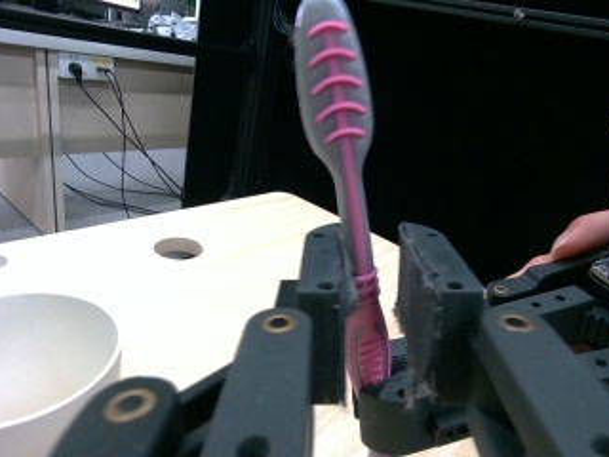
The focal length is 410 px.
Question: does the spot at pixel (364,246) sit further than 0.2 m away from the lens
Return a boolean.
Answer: False

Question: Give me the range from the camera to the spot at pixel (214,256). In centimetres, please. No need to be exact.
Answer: Approximately 45 cm

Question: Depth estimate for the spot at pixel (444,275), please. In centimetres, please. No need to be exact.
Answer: Approximately 8 cm

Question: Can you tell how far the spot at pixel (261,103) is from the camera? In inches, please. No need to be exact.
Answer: Approximately 54 in

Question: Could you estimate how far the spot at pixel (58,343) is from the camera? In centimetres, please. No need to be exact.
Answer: Approximately 21 cm

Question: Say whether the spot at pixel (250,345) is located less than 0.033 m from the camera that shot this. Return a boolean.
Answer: False

